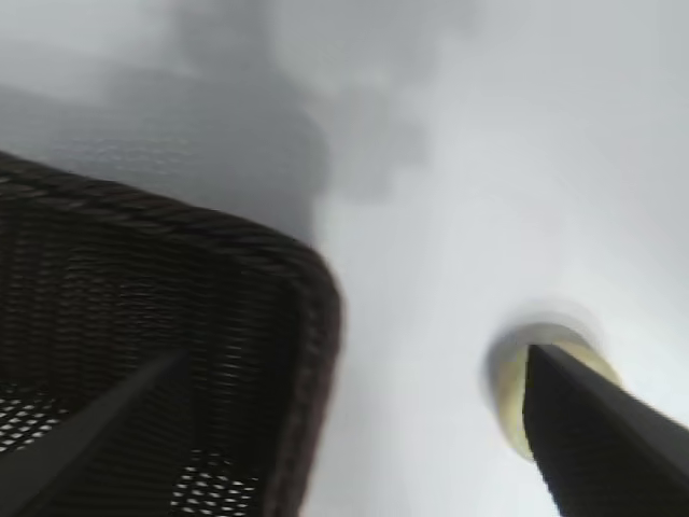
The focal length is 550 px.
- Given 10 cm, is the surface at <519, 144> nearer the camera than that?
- no
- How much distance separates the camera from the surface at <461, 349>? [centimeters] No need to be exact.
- 29 cm
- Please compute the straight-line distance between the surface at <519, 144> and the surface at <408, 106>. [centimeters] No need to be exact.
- 6 cm
